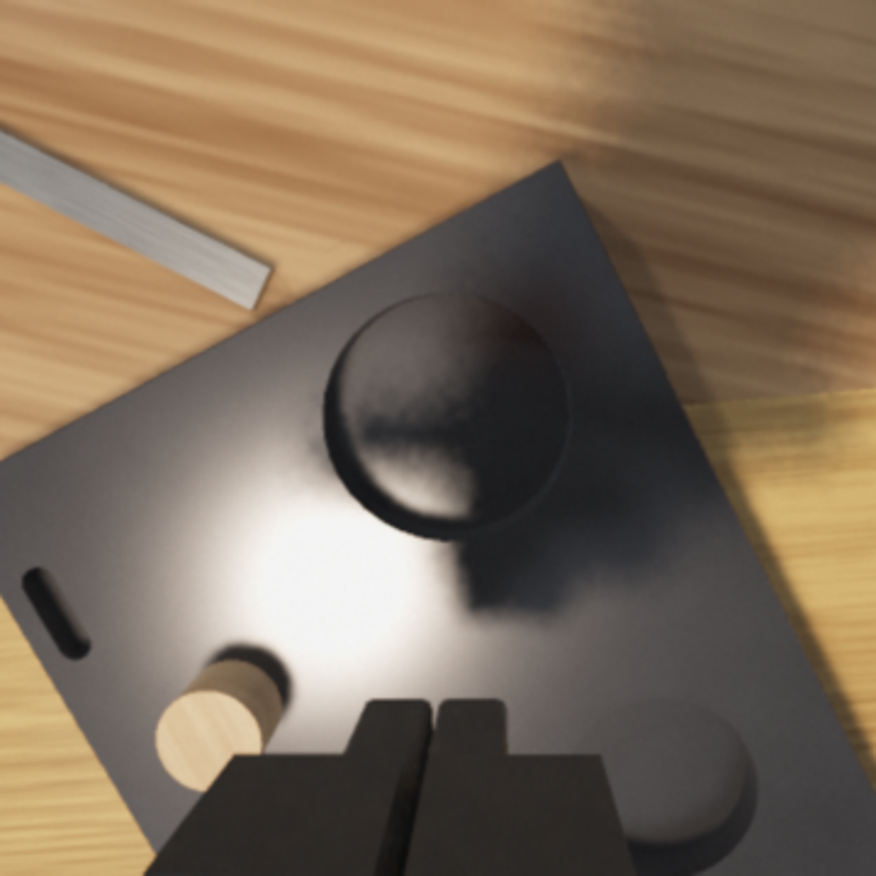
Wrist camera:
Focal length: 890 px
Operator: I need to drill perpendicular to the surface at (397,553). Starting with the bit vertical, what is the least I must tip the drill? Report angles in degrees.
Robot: 0
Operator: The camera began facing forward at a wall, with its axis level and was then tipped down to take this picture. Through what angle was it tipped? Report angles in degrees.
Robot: 81
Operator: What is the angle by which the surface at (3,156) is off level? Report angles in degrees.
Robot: 0
